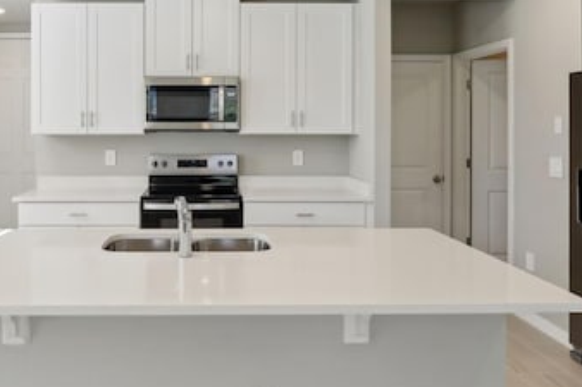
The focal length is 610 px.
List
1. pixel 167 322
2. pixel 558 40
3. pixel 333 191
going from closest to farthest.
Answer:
pixel 167 322
pixel 558 40
pixel 333 191

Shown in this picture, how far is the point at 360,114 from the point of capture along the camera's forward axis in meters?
4.39

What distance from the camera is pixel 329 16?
435 centimetres

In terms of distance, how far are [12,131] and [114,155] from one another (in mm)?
1865

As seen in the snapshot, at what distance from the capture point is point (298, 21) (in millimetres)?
4322

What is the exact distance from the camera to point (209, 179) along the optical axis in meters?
4.57

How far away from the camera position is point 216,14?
4.22 m

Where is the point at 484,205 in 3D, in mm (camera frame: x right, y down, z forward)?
(1636, 92, 5496)

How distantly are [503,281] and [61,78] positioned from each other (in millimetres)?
3354

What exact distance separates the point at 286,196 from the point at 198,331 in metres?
2.22

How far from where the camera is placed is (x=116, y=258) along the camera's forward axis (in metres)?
2.05

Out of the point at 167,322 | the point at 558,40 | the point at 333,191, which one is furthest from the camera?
the point at 333,191

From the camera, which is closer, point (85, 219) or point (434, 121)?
point (85, 219)

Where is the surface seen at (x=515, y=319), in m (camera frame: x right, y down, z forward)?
(1.53, 0.86, 4.50)

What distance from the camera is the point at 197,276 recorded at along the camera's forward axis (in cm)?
188

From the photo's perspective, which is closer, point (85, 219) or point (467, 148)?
point (85, 219)

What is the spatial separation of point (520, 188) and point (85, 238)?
3084 mm

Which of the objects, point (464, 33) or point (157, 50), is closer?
point (157, 50)

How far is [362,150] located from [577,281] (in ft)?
5.00

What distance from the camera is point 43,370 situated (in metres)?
1.96

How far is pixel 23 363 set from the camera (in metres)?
1.94

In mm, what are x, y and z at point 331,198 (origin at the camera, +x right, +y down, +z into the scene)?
(259, 30, 4168)

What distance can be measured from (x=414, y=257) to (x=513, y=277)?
373 mm
